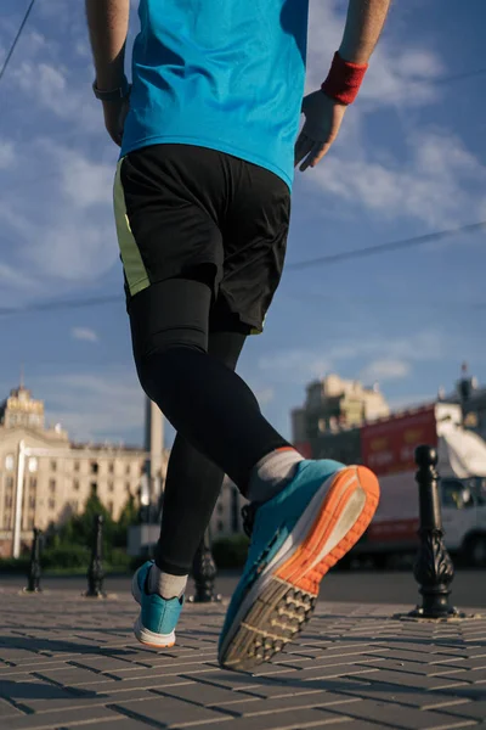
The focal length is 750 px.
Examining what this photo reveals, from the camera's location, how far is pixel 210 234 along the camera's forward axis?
177 cm

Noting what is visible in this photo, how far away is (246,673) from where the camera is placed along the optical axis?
6.46 ft

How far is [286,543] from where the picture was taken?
1.42 metres

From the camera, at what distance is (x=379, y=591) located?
973 cm

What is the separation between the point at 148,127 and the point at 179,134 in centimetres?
8

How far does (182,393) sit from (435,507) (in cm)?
322

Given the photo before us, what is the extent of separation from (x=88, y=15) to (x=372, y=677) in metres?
1.82

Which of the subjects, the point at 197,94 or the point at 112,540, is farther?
the point at 112,540

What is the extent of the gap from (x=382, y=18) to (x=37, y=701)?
1.86 m

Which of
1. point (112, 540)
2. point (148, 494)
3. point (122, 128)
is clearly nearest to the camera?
point (122, 128)

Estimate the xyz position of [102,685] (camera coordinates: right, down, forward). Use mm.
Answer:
(-342, 780, 1838)

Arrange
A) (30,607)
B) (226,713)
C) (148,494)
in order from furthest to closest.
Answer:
1. (148,494)
2. (30,607)
3. (226,713)

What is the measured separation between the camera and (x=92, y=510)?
79.1 meters

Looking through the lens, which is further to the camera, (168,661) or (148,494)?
(148,494)

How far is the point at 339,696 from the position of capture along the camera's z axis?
1673mm

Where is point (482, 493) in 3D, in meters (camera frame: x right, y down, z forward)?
(5.71, 3.05, 17.94)

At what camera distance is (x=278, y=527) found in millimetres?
1431

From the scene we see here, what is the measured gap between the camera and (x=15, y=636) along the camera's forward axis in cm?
302

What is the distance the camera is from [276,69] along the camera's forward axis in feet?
6.56

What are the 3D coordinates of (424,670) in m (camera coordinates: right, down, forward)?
(0.48, 0.81, 2.00)

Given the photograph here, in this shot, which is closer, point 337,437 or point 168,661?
point 168,661

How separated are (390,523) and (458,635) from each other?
1841cm

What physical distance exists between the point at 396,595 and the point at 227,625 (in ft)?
26.1
